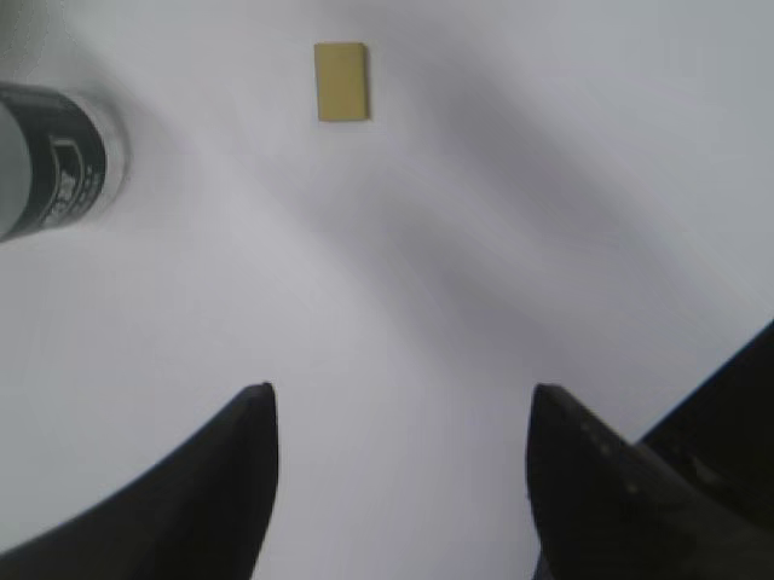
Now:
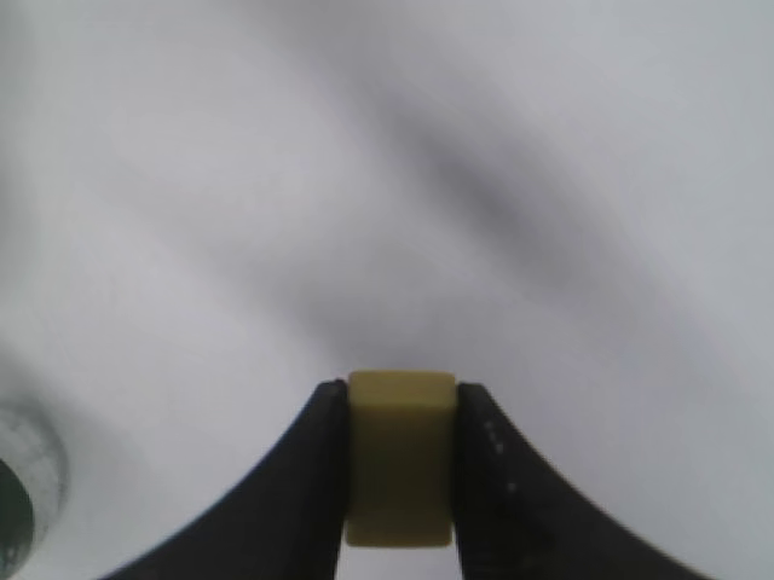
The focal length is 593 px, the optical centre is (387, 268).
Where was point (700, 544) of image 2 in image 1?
[643, 255]
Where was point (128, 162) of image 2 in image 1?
out of view
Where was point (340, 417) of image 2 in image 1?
on the gripper
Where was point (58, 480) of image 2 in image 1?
[123, 159]
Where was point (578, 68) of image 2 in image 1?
out of view
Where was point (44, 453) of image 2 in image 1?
[112, 132]
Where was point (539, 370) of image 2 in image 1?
[512, 89]
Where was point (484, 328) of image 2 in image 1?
[467, 49]
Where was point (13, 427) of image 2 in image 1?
[89, 106]
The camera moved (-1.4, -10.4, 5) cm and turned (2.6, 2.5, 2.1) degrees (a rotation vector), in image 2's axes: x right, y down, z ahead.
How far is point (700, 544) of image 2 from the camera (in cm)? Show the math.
In image 1: (643, 255)
Lens distortion: small
With the camera's turn undone = (643, 255) rotated by (-2.6, -2.5, -2.1) degrees = (613, 273)
Parallax in y = 273 − 544 = -271 px
Pixels from centre = 273 − 268 = 5 px
Depth = (focal length × move down − pixels from centre × move ahead) / parallax = (593 × (-10.4) − 5 × 5) / (-271) = (-6167.2 − 25) / (-271) = -6192.2 / (-271) = 22.8 cm
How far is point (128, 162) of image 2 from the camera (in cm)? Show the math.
In image 1: out of view, so can't triangulate
Depth ≈ 19.1 cm
